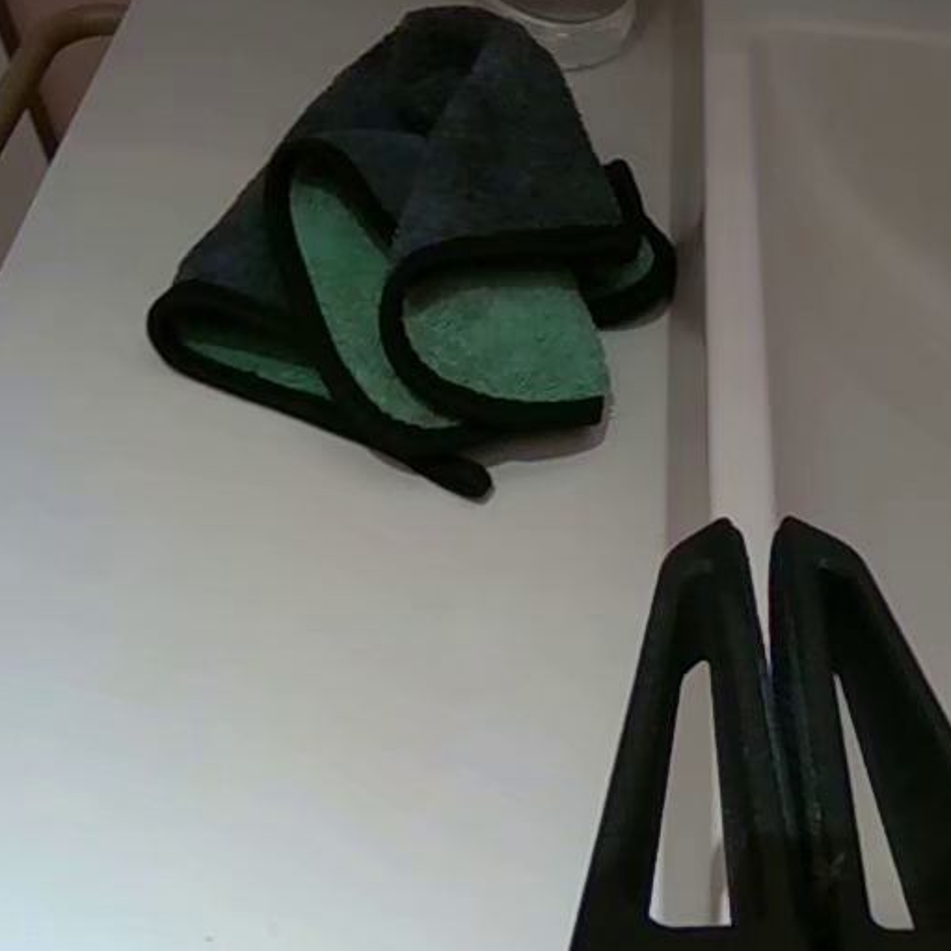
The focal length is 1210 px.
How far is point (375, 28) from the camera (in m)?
0.48
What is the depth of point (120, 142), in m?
0.42
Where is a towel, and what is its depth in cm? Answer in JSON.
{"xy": [414, 270], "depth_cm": 33.9}
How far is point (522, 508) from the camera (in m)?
0.35
